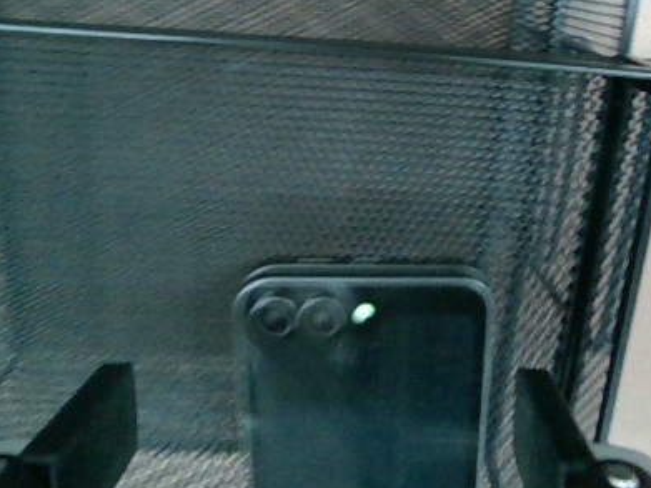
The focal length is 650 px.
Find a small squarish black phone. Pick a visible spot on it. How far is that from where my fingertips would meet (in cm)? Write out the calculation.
Where the fingertips would meet: pixel (331, 383), depth ≈ 16.4 cm
Small squarish black phone: pixel (367, 390), depth ≈ 18.7 cm
Forward = object depth - fingertip depth = 18.7 - 16.4 = 2.3 cm
Right of the fingertips ≈ 0.9 cm
Down from the fingertips ≈ 1.1 cm
Straight-line distance = sqrt(forward^2 + right^2 + down^2) = sqrt(2.3^2 + 0.9^2 + 1.1^2) = 2.7 cm
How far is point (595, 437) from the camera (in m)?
0.189
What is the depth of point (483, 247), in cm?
32.4
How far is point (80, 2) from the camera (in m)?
0.287
